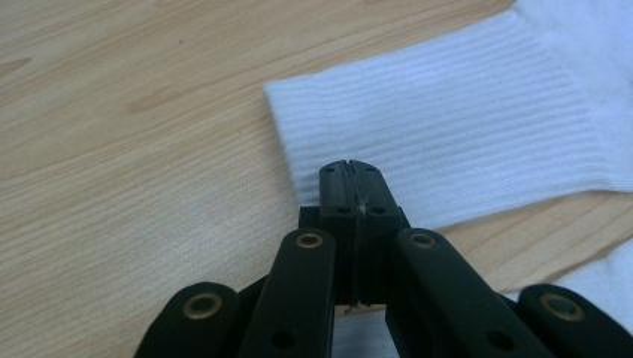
What is the depth value of the point at [478, 239]?
4.3 inches
Distance of the point at [391, 325] from the lens?
3.0 inches
How far into the scene is the point at [512, 117], counting from the camera?
4.7 inches
What's the distance to the point at [347, 151] from the camera position?
4.1 inches
What's the camera depth reading for the point at [275, 64]?
5.6 inches
What is the direct line distance between the point at [275, 64] and the point at [527, 237]?
4.6 inches
What's the depth to the point at [527, 237]?
4.2 inches
